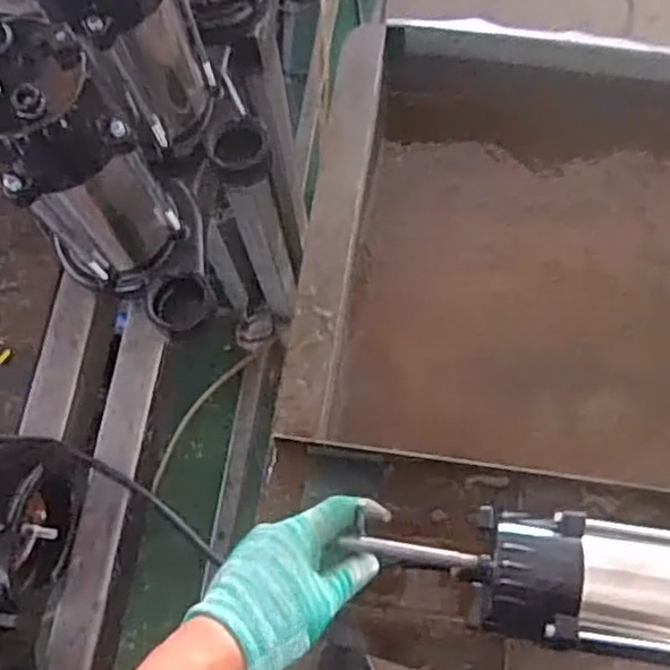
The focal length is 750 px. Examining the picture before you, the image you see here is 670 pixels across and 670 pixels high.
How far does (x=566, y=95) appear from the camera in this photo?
0.820 m

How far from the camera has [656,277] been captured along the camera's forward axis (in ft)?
2.605

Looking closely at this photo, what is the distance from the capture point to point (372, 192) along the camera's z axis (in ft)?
2.540

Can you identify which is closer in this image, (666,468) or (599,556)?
(599,556)

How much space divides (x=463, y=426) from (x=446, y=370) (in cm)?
6.1

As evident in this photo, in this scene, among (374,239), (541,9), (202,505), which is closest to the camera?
(374,239)

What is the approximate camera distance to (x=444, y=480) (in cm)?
60.0

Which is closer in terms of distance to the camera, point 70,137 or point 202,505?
point 70,137

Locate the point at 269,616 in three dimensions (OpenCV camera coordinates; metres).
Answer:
(-0.040, 0.174, 0.462)

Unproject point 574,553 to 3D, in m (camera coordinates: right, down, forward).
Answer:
(0.160, 0.146, 0.492)

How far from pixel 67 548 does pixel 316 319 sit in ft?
0.887

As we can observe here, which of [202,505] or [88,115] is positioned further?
[202,505]

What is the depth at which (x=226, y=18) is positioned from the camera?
0.707 metres

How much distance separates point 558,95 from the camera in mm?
820

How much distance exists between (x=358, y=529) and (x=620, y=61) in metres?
0.509

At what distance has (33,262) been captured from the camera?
0.665m

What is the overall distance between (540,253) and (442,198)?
0.119 meters

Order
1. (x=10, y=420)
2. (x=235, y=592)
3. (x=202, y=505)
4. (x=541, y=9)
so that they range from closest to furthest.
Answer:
(x=235, y=592)
(x=10, y=420)
(x=202, y=505)
(x=541, y=9)

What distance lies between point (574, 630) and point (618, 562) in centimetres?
5.5

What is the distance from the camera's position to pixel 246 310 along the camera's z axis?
1.231 meters

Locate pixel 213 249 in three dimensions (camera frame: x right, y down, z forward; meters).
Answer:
(-0.182, -0.128, 1.146)

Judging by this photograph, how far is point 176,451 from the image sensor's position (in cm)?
133.9

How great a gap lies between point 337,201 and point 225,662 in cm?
39.8
